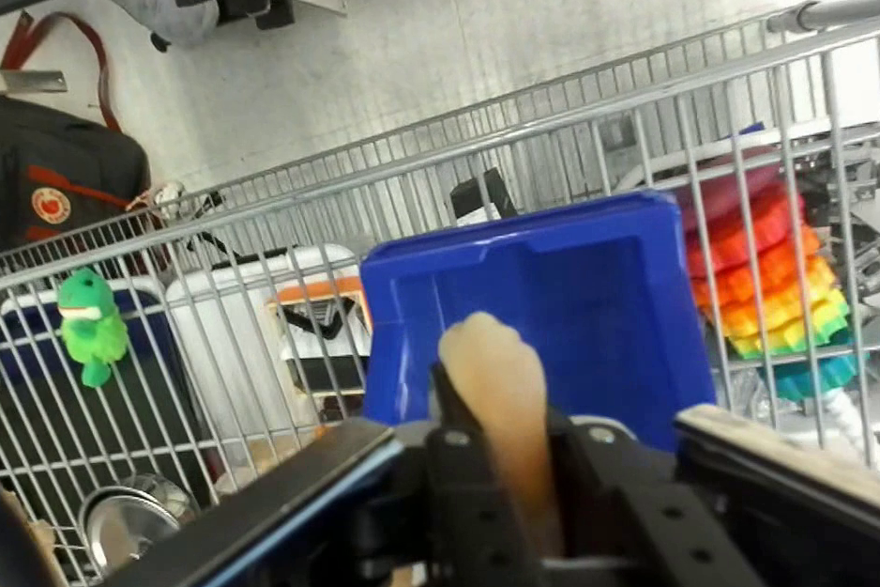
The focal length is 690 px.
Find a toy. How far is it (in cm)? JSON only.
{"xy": [93, 325], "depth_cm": 44.8}
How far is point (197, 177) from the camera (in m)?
1.136
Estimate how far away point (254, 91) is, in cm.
105.7
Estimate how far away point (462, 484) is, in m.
0.104
